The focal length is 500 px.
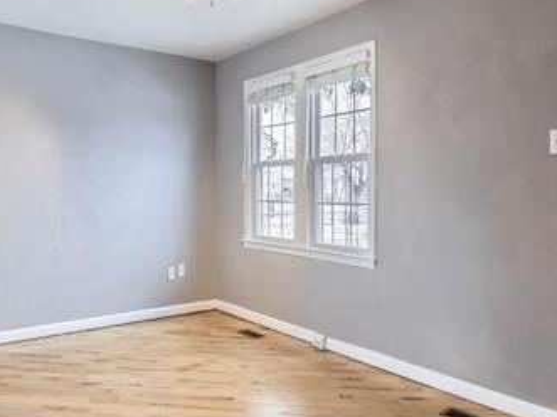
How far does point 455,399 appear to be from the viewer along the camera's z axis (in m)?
2.92

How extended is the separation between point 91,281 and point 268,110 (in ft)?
7.12

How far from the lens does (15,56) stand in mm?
3852

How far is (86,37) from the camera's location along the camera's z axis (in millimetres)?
4152

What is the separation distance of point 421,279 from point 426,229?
0.32 meters

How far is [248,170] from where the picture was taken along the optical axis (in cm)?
467

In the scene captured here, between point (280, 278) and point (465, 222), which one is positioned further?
point (280, 278)

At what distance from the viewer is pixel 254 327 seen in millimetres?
4458

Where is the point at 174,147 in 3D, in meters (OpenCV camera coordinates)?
(-1.01, -0.60, 4.75)

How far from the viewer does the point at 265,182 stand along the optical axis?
15.0 feet

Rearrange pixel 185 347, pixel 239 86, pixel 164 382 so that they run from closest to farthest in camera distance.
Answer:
pixel 164 382, pixel 185 347, pixel 239 86

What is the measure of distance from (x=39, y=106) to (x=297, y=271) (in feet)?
8.17

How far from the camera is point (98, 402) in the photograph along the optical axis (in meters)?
2.83

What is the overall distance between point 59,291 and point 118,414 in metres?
1.82

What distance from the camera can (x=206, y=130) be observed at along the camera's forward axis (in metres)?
4.95

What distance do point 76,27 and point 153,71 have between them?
84 cm

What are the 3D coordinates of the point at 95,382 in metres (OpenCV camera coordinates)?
(-1.14, 1.08, 3.12)

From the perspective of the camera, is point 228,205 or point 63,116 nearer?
point 63,116

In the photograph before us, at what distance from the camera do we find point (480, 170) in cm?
282

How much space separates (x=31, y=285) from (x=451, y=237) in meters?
3.22

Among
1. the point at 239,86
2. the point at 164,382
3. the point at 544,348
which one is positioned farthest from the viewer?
the point at 239,86

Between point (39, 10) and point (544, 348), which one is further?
point (39, 10)

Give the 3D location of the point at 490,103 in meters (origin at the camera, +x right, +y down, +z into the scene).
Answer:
(1.16, -0.58, 2.75)
